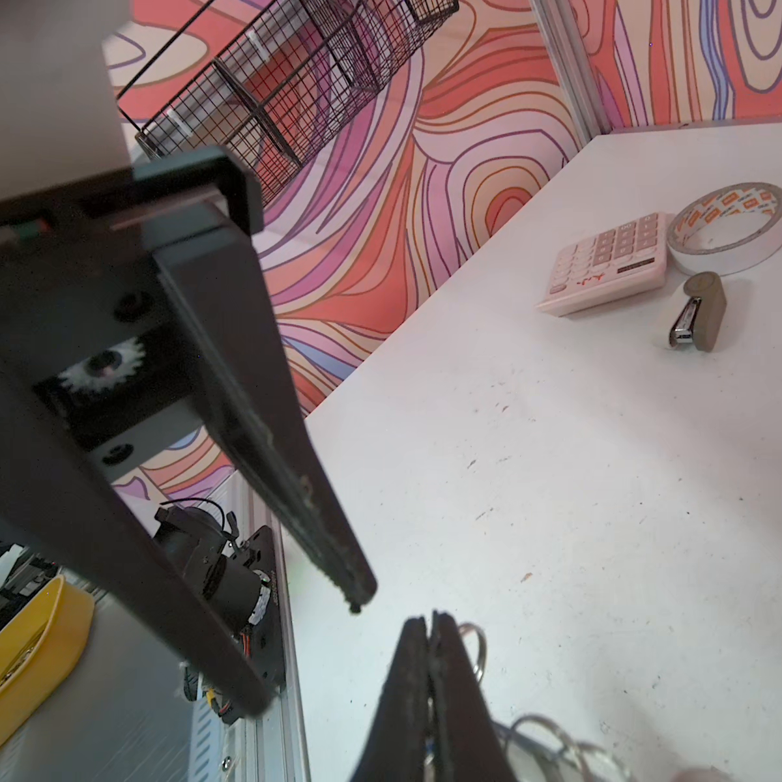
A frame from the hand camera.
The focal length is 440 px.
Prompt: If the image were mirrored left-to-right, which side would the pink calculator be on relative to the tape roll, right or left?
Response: Right

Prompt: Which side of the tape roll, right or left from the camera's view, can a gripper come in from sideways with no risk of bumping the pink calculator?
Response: Right

